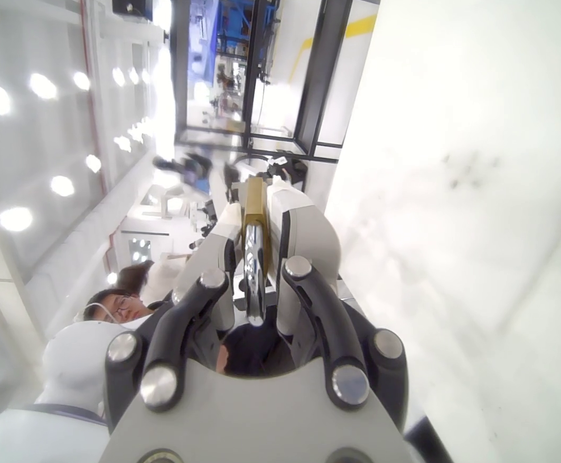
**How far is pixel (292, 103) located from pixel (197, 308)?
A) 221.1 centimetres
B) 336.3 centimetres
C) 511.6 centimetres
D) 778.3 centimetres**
B) 336.3 centimetres

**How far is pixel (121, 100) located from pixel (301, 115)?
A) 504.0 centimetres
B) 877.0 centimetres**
A) 504.0 centimetres

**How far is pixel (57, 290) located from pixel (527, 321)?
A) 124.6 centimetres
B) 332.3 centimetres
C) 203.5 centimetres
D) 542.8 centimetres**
D) 542.8 centimetres

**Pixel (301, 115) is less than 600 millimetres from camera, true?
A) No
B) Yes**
A) No

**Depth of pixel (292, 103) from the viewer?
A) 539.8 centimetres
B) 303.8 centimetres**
B) 303.8 centimetres

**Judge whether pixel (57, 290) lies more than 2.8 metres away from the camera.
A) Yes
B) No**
A) Yes

